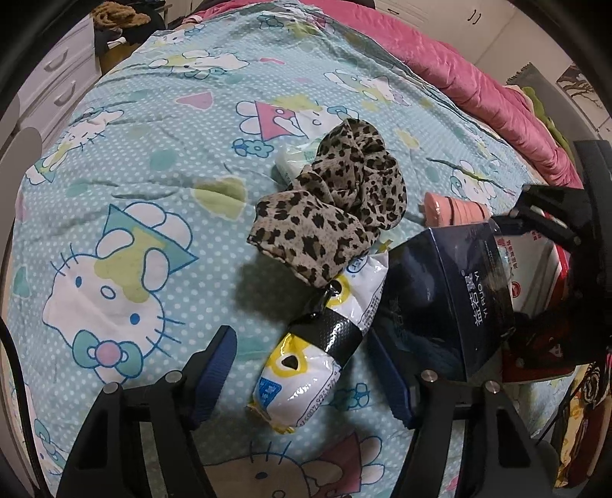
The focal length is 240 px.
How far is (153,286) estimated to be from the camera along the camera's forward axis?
0.363 feet

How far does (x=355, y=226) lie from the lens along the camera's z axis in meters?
0.111

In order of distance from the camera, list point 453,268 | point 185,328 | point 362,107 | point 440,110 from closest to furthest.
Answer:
point 453,268, point 185,328, point 362,107, point 440,110

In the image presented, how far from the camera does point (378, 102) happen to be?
0.216m

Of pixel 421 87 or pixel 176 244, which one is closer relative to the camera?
pixel 176 244

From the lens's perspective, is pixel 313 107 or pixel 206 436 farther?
pixel 313 107

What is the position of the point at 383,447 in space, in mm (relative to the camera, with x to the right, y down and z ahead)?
(51, 114, 112)

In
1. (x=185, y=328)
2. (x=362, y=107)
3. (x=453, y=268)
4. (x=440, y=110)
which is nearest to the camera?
(x=453, y=268)

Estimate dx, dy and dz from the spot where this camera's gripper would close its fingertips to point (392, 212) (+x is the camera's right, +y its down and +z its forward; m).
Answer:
(0.054, -0.068, 0.002)

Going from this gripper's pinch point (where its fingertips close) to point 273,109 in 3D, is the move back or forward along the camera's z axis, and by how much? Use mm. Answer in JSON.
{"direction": "forward", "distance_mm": 36}

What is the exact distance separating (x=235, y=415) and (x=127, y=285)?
9.3 centimetres

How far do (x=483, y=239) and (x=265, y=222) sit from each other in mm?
121

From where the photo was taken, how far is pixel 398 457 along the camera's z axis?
10.9 cm

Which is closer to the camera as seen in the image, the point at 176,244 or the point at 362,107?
the point at 176,244

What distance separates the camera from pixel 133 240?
11.1 centimetres

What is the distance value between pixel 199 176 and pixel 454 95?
0.518m

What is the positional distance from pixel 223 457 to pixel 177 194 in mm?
157

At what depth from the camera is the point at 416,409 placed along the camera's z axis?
0.206 ft

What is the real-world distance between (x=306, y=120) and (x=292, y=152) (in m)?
0.064

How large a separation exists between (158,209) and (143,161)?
1.81 inches

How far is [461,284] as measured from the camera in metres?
0.089

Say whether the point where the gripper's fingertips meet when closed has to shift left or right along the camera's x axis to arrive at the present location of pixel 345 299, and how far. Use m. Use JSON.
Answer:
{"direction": "right", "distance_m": 0.020}

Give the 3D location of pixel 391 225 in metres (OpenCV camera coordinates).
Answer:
(0.054, -0.026, 0.135)

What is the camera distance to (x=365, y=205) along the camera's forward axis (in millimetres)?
119

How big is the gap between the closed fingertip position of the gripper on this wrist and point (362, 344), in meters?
0.039

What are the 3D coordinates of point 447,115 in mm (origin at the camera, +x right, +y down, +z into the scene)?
(231, -244, 265)

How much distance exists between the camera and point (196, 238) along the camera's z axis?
0.407 ft
